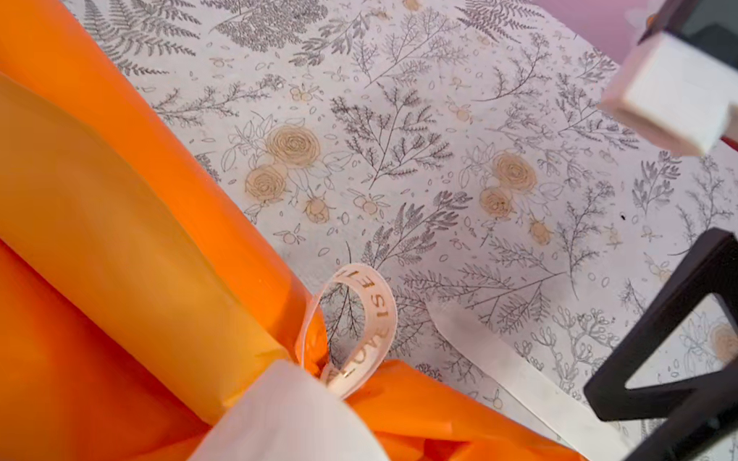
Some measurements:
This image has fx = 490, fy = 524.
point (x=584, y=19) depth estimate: 60.5 centimetres
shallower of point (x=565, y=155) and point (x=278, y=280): Point (x=278, y=280)
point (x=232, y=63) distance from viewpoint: 38.7 centimetres
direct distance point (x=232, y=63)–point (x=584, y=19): 44.9 centimetres
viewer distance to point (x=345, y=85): 40.8 centimetres
